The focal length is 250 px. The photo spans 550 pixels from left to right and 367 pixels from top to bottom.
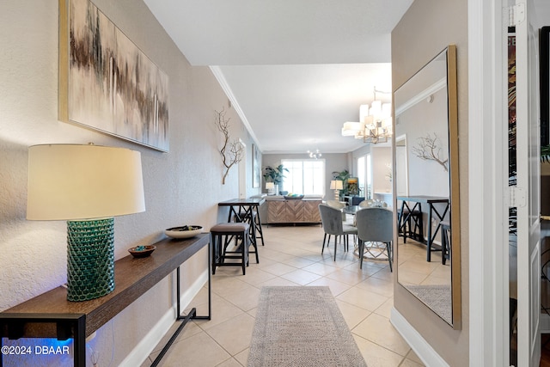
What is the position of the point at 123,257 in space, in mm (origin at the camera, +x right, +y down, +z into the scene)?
(-894, 436, 1448)

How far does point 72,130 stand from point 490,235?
195 centimetres

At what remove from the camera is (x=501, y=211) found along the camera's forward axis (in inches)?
43.3

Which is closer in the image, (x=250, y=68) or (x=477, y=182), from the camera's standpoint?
(x=477, y=182)

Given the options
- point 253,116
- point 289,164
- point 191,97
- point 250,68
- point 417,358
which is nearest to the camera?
point 417,358

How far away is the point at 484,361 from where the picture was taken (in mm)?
1117

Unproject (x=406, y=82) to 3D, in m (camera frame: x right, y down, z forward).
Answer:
(0.96, -0.74, 1.80)

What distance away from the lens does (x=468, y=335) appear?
1.22 metres

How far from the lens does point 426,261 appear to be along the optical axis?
5.21ft

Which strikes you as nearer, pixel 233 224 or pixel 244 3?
pixel 244 3

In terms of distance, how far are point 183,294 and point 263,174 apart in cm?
885

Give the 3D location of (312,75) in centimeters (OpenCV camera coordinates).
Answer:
(52, -151, 343)

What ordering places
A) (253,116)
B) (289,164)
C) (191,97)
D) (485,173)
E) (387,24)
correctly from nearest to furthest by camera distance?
(485,173) → (387,24) → (191,97) → (253,116) → (289,164)

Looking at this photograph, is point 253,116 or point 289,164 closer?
point 253,116

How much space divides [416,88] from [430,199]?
2.48 ft

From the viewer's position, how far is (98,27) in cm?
124

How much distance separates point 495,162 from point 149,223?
2.04 meters

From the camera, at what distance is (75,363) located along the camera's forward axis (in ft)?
2.44

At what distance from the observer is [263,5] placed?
1.73 metres

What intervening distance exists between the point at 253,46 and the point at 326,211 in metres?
2.54

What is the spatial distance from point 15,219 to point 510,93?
2.20 m

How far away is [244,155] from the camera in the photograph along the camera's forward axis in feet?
19.7

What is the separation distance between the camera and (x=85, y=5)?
1.15 meters
